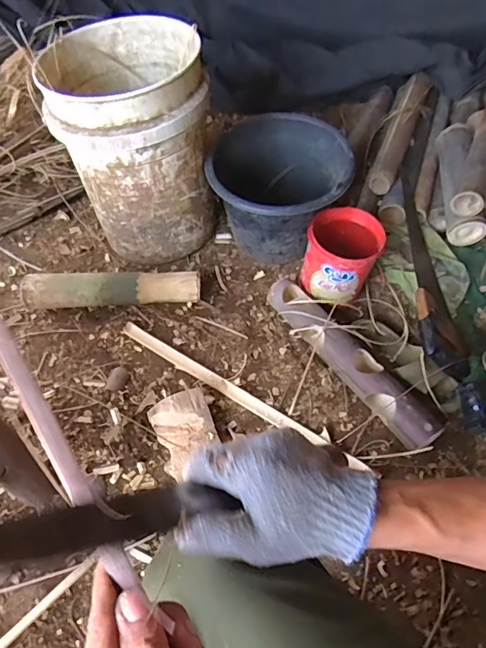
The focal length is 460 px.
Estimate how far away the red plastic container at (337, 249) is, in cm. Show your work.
Edges: (343, 207), (343, 304)
Actual span ≈ 19.8 cm
Span in the image = 304 - 207 = 97 px
Distance from the camera = focal length × actual span / span in the image = 460 × 19.8 / 97 = 93.9 cm
